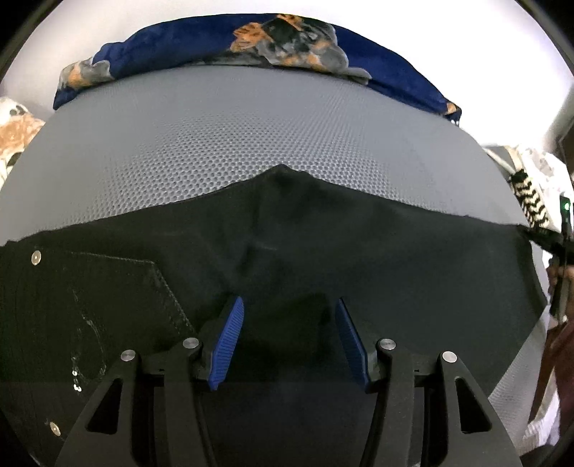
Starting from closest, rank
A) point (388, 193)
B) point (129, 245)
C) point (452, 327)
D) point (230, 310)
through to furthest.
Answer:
point (230, 310), point (129, 245), point (452, 327), point (388, 193)

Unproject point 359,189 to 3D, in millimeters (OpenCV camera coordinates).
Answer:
(68, -50, 200)

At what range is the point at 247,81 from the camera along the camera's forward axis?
0.917 ft

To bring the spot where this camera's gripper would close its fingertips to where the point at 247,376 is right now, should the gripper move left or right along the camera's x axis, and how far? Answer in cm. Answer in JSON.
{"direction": "left", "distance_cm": 2.2}

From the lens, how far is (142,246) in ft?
0.397

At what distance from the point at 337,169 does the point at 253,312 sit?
0.515ft

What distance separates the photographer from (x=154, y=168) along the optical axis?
165 millimetres

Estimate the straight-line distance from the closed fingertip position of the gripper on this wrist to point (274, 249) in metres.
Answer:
0.033

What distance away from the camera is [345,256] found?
0.150 metres

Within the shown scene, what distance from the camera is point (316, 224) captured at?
156 mm

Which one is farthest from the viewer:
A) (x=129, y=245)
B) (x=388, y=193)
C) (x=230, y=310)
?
(x=388, y=193)

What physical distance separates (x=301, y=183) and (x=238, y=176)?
0.054 metres

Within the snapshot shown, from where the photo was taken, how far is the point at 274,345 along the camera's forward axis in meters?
0.115

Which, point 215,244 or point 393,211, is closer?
point 215,244

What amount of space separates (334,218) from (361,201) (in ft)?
0.111

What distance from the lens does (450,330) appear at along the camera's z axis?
0.140m

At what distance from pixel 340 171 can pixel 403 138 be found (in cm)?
17.5

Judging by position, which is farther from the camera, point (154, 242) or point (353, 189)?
point (353, 189)

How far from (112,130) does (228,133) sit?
0.157 m

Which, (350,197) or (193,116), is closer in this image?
(350,197)

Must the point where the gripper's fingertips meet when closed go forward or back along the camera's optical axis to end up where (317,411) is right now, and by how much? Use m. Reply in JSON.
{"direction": "back", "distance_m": 0.029}

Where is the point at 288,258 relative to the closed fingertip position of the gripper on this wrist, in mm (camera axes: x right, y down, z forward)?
(0, -25, 11)

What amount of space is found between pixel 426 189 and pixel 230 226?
0.232m

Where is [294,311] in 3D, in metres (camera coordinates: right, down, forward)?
(0.004, 0.041, 0.127)

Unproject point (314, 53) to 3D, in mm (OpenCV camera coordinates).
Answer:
(50, -356, 305)

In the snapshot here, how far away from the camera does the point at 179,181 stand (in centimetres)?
16.3

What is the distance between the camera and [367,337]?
0.079 metres
